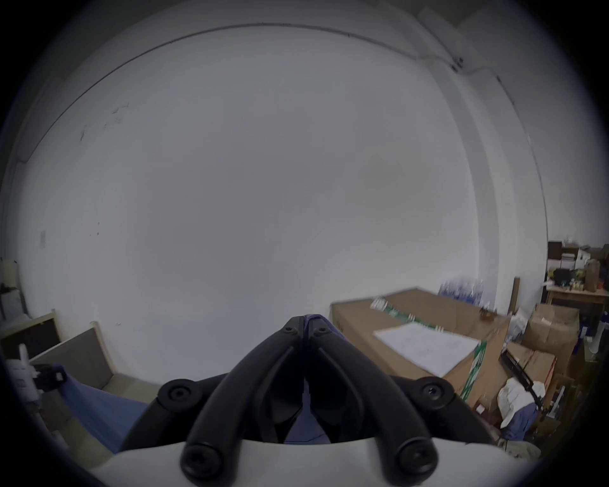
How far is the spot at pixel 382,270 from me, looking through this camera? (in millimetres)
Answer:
approx. 880 mm
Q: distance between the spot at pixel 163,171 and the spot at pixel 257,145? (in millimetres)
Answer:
approx. 505 mm
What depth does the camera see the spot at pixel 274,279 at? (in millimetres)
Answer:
approx. 788 mm
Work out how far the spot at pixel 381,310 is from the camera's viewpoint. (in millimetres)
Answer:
approx. 716 mm
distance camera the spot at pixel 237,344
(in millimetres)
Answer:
approx. 755 mm
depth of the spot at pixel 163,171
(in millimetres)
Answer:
approx. 678 mm
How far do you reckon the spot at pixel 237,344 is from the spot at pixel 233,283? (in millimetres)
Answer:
approx. 312 mm
